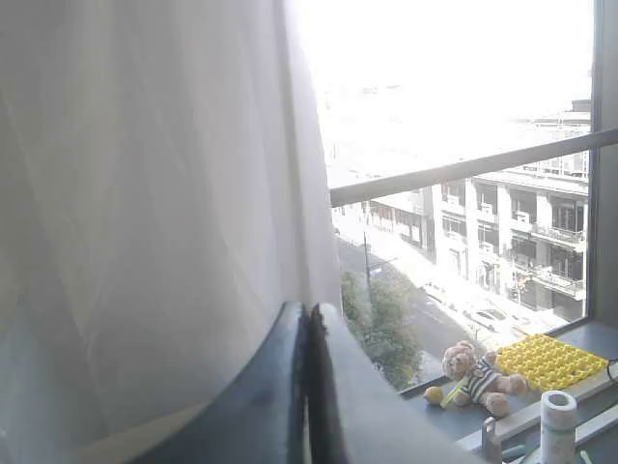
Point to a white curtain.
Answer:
(146,193)

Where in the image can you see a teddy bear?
(480, 375)

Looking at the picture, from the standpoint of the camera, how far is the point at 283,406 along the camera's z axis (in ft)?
0.237

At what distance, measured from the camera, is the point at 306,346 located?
0.311 ft

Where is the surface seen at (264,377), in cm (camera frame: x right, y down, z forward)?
(-0.7, 2.8, 8.1)

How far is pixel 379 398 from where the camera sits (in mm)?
76

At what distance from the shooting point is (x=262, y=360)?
8.7cm

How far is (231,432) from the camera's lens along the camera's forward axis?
0.064 m

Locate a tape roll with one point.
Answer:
[559,423]

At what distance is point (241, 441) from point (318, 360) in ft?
0.100

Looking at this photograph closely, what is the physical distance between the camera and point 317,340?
0.096 m

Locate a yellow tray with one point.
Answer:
(550, 361)

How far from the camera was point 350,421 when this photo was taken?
69 mm

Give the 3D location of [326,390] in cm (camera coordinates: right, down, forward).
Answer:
(0.3, 2.9, 7.9)

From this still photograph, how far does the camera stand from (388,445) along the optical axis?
6.3cm
